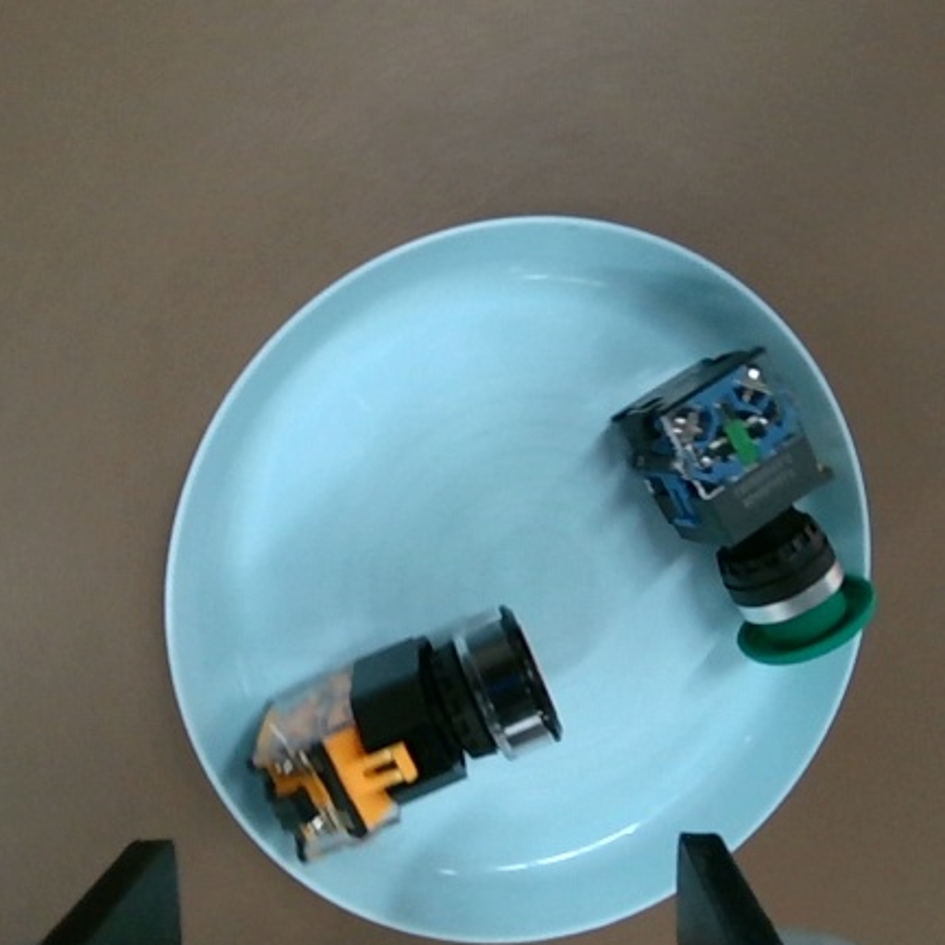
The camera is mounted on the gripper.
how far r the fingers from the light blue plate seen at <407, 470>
93 mm.

